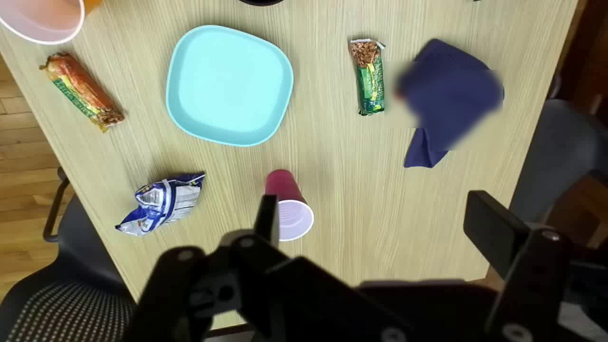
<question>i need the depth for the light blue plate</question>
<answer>21.9in</answer>
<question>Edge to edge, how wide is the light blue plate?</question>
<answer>7.4in</answer>
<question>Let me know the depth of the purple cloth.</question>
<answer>22.2in</answer>
